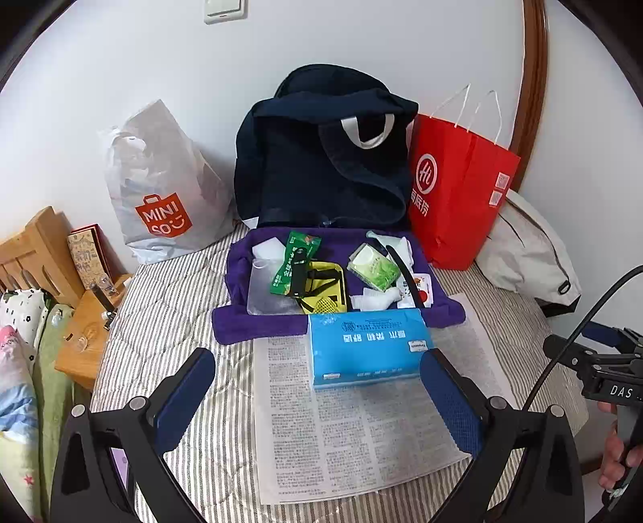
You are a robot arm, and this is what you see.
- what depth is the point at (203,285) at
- Roughly 0.412 m.
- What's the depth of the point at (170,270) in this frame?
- Roughly 0.431 m.
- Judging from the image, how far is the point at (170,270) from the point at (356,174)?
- Roughly 0.409 m.
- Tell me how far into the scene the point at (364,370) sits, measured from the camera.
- Roughly 0.259 m.
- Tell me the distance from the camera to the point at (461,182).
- Roughly 0.340 m.
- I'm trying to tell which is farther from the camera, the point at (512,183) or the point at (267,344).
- The point at (512,183).
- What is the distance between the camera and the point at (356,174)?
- Roughly 0.432 m.
